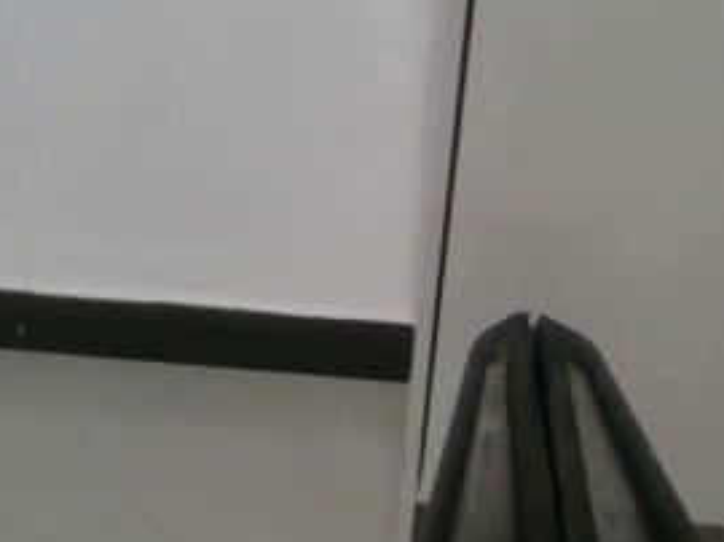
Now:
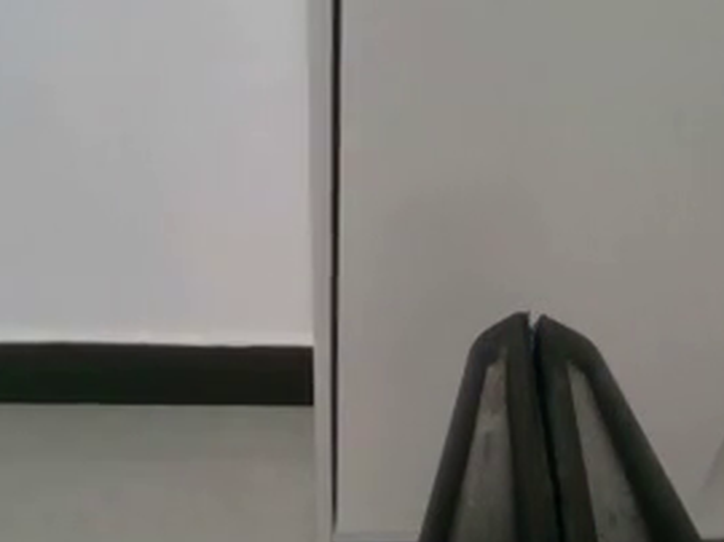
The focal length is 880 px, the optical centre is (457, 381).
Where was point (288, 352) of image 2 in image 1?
[388, 328]
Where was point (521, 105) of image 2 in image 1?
[633, 92]
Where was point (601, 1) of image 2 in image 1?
out of view
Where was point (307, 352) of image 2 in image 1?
[408, 330]
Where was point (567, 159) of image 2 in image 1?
[671, 145]
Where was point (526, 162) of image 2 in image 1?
[633, 145]
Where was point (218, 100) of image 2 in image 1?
[335, 83]
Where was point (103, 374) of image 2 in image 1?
[205, 337]
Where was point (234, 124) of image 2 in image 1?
[348, 107]
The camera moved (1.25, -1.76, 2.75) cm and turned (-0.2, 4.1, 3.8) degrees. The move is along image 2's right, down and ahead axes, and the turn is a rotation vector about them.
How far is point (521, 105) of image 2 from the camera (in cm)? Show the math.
Same point in image 1: (633, 92)
Lens distortion: small
With the camera's turn undone = (633, 92) rotated by (0.2, -4.1, -3.8) degrees = (549, 83)
Disparity in x = 549 − 521 = 28 px
Pixels from centre = 549 − 457 = 92 px
Depth = (focal length × move right − pixels from centre × move ahead) / disparity = (880 × 1.25 − 92 × 2.75) / 28 = (1100 − 253) / 28 = 847 / 28 = 30.2 cm
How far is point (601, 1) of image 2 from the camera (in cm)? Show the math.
Same point in image 1: out of view, so can't triangulate
Estimated depth ≈ 28.4 cm
